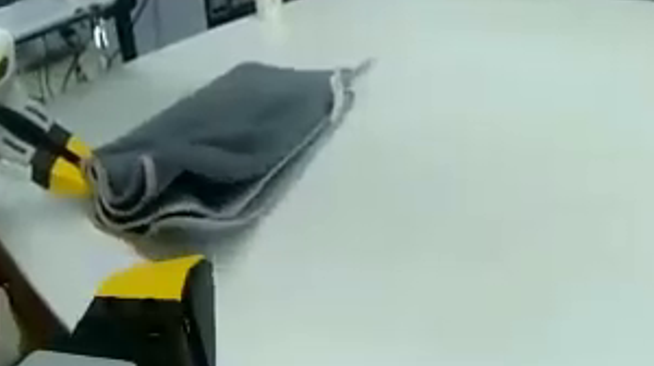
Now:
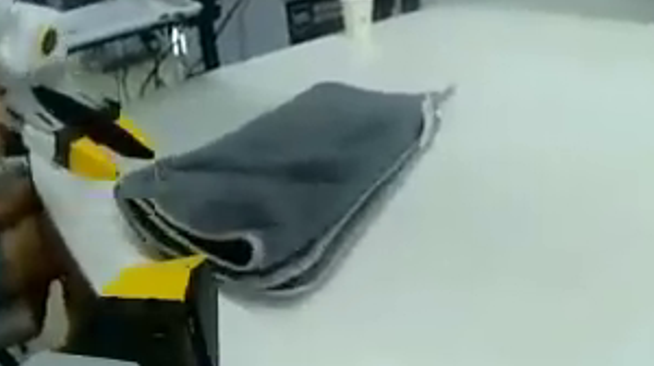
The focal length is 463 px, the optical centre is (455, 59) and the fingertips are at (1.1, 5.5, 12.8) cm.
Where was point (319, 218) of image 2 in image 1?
[233, 192]
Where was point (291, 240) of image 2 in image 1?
[207, 213]
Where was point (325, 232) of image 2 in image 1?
[237, 204]
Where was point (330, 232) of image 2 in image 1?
[241, 204]
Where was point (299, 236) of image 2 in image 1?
[215, 208]
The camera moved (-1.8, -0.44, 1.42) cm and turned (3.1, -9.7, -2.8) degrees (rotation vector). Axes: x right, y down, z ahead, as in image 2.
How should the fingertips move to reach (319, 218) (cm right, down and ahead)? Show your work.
Same point in image 1: (233, 192)
Lens distortion: too large to triangulate
Depth ≈ 31.8 cm
Right of the camera ≈ -10.1 cm
Down from the camera ≈ 11.8 cm
From the fingertips = (right, down, depth) - fingertips = (-10.1, 11.8, 31.8) - (1.1, 5.5, 12.8) = (-11.2, 6.3, 19.0) cm
Between the fingers? no
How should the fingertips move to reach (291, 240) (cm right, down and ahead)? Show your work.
Same point in image 1: (207, 213)
Lens distortion: too large to triangulate
Depth ≈ 28.4 cm
Right of the camera ≈ -11.2 cm
Down from the camera ≈ 12.3 cm
From the fingertips = (right, down, depth) - fingertips = (-11.2, 12.3, 28.4) - (1.1, 5.5, 12.8) = (-12.3, 6.8, 15.6) cm
Between the fingers? no
